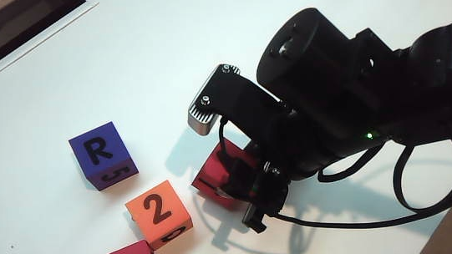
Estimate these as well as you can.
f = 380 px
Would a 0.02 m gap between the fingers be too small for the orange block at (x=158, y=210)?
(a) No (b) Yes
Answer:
b
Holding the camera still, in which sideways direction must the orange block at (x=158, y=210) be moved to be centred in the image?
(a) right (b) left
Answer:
a
